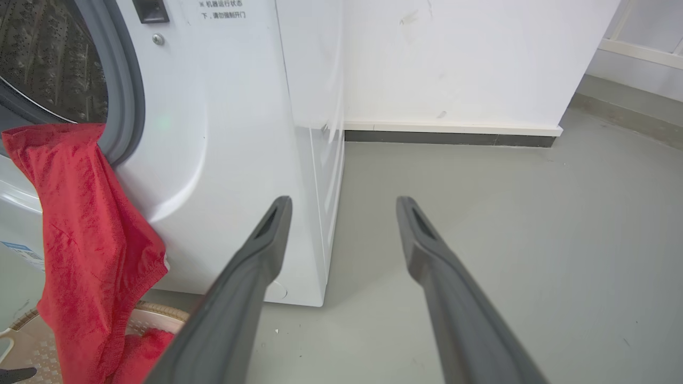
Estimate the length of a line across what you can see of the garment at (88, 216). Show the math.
Actual size ≈ 33.3 cm
Opposite edges: (69, 124), (119, 365)
Apparent size = √((119 − 69)² + (365 − 124)²) = 246 px
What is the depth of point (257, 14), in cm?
17.0
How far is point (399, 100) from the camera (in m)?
0.813
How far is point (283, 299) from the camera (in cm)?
46.2
